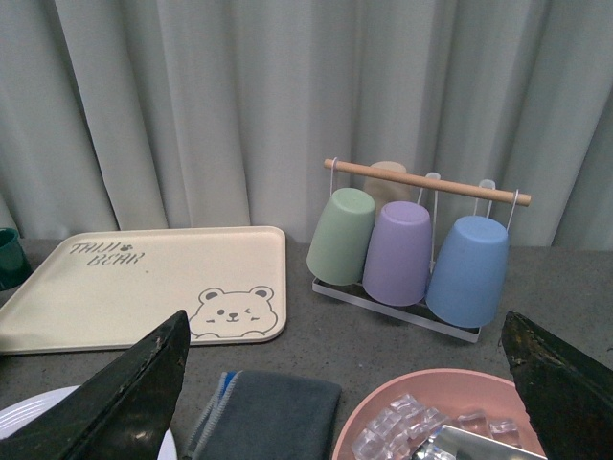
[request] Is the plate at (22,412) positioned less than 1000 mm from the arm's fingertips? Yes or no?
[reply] yes
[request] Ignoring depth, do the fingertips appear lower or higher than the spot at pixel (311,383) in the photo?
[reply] higher
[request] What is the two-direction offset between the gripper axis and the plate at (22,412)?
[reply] left by 284 mm and down by 263 mm
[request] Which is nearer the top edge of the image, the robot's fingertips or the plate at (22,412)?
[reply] the robot's fingertips
